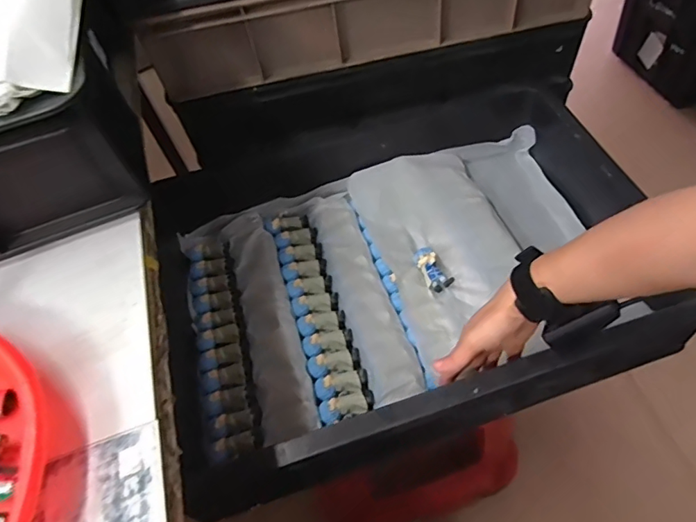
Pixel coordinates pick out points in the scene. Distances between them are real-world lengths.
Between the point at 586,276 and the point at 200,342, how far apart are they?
45.8 centimetres

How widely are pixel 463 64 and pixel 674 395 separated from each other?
2.294ft

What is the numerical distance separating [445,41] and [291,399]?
0.490m

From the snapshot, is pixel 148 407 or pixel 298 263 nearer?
pixel 148 407

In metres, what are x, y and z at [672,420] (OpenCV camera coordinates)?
(0.598, 0.294, 0.896)

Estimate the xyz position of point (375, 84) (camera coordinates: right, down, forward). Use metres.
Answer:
(0.038, -0.246, 0.676)

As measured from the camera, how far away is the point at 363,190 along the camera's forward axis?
68.8cm

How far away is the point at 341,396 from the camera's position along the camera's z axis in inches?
22.55

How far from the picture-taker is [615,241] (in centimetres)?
34.3

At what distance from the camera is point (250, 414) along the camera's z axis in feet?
1.880

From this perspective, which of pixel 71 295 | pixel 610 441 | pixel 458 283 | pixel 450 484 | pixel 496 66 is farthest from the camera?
pixel 610 441

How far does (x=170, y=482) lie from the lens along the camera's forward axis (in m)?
0.321

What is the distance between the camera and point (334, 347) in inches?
24.27

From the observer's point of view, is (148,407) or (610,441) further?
(610,441)

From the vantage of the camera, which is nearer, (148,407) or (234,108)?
(148,407)

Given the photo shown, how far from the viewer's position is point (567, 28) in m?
0.672

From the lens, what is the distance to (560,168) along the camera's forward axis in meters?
0.686

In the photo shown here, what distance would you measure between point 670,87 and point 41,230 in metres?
1.665

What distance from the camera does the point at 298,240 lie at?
2.318ft

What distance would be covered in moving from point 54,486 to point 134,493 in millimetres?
52

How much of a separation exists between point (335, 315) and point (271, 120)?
0.895 feet

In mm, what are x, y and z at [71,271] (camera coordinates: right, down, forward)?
(-222, 7, 419)

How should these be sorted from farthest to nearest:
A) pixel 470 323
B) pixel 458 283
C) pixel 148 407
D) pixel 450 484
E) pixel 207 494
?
pixel 450 484, pixel 458 283, pixel 207 494, pixel 470 323, pixel 148 407
